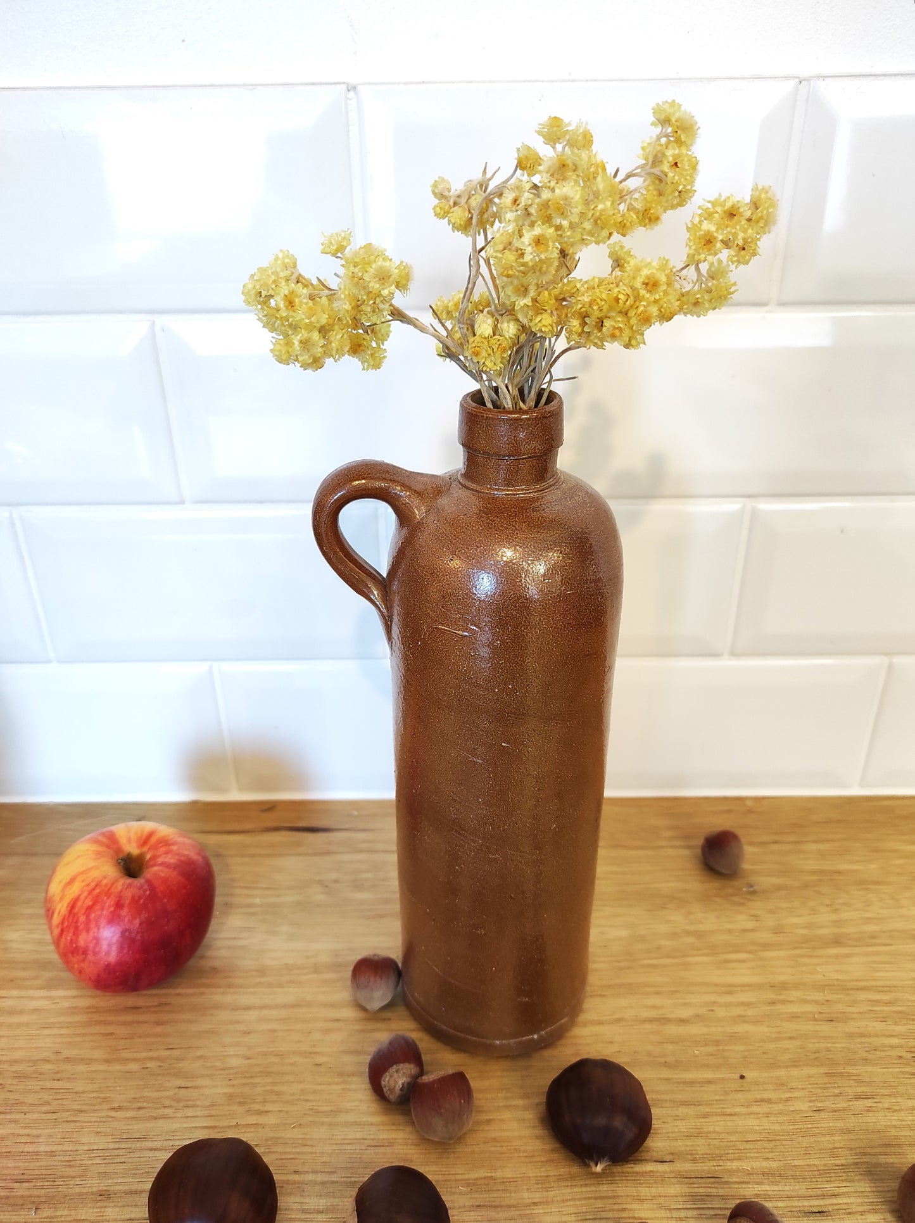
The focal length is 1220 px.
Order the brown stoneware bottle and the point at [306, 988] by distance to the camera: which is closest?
The brown stoneware bottle is closer to the camera.
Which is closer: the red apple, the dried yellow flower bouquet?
I'd say the dried yellow flower bouquet.
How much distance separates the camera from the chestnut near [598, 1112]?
I'd estimate 45.8 cm.
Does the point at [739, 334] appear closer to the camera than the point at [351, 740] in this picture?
yes
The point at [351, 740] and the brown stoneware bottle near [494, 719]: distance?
The distance is about 20.8 cm.
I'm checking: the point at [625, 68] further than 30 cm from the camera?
yes
